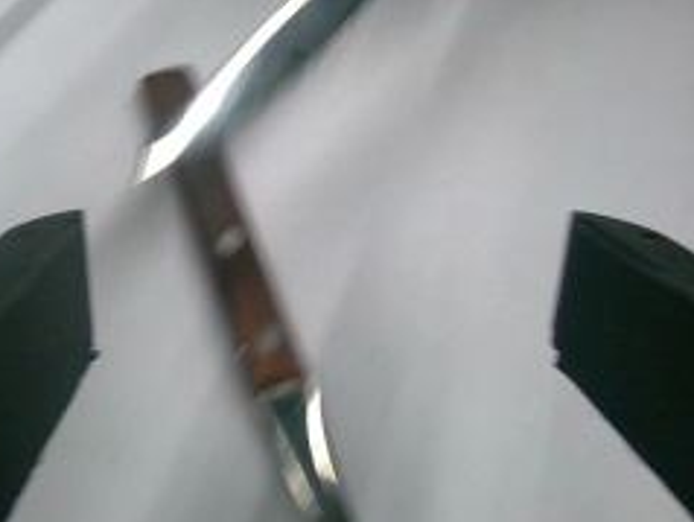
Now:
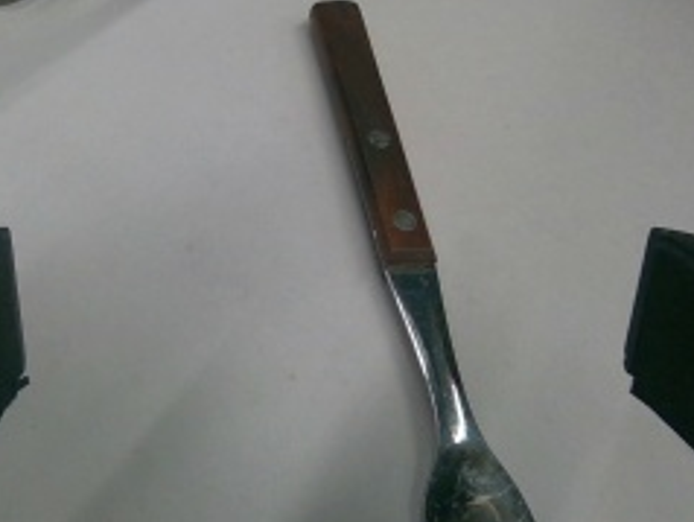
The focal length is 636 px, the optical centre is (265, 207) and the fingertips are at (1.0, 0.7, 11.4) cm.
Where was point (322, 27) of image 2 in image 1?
[154, 103]
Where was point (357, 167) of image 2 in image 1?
[214, 275]
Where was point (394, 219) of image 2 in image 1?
[259, 337]
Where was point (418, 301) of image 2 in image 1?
[293, 427]
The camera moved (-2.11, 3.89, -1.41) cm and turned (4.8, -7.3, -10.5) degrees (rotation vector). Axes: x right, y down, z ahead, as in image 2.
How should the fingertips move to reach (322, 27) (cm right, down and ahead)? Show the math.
Match in image 1: (154, 103)
Lens distortion: small
Corrected for the turn = (154, 103) rotated by (-4.8, 7.3, 10.5) degrees = (252, 147)
Parallax in y = 147 - 27 = 120 px
Pixels from centre = 147 - 207 = -60 px
Depth = (focal length * move down - pixels from centre * move ahead) / parallax = (636 * 3.89 - (-60) * (-1.41)) / 120 = (2474.04 - 84.6) / 120 = 2389.44 / 120 = 19.9 cm
Right of the camera = (x - centre x) * depth / focal length = (322 - 265) * 19.9 / 636 = 1.8 cm
Down from the camera = (y - centre y) * depth / focal length = (27 - 207) * 19.9 / 636 = -5.6 cm
Offset = (right, down, depth) - fingertips = (1.8, -5.6, 19.9) - (1.0, 0.7, 11.4) = (0.8, -6.3, 8.5) cm
If I closed now, would that point be between the fingertips? no
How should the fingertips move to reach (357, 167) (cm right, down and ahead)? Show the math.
Match in image 1: (214, 275)
Lens distortion: small
Corrected for the turn = (214, 275) rotated by (-4.8, 7.3, 10.5) degrees = (278, 326)
Parallax in y = 326 - 167 = 159 px
Pixels from centre = 326 - 207 = 119 px
Depth = (focal length * move down - pixels from centre * move ahead) / parallax = (636 * 3.89 - 119 * (-1.41)) / 159 = (2474.04 - (-167.79)) / 159 = 2641.83 / 159 = 16.6 cm
Right of the camera = (x - centre x) * depth / focal length = (357 - 265) * 16.6 / 636 = 2.4 cm
Down from the camera = (y - centre y) * depth / focal length = (167 - 207) * 16.6 / 636 = -1.0 cm
Offset = (right, down, depth) - fingertips = (2.4, -1.0, 16.6) - (1.0, 0.7, 11.4) = (1.4, -1.7, 5.2) cm
If I closed now, would that point be between the fingertips? no
